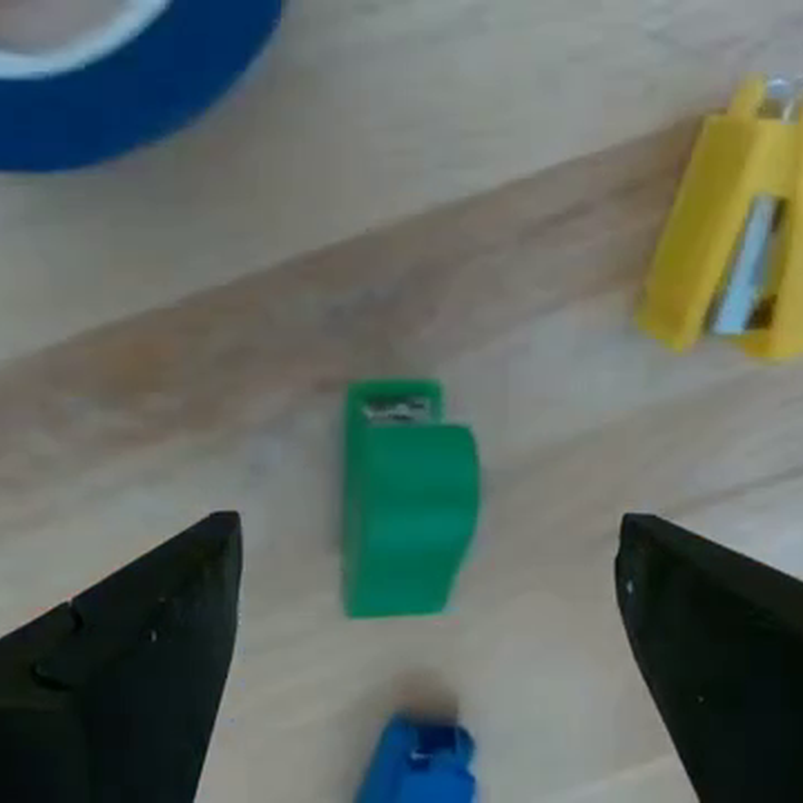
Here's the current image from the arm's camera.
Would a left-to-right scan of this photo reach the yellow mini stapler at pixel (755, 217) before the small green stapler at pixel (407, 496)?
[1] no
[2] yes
[1]
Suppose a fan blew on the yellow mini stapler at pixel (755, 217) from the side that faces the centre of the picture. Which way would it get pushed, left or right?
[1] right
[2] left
[1]
